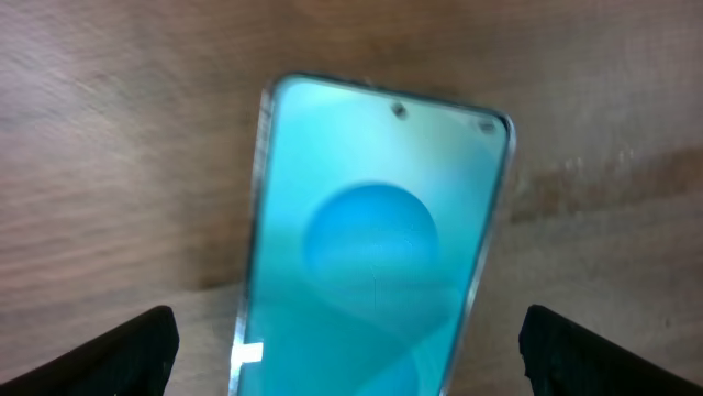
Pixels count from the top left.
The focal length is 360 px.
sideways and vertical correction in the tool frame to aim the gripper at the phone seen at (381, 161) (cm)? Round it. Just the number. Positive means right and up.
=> [1, 4]
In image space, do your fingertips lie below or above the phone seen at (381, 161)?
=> below
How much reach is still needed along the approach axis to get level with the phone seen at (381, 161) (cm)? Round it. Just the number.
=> 3
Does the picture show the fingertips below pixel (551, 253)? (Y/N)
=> Y
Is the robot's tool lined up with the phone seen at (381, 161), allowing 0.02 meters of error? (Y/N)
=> N
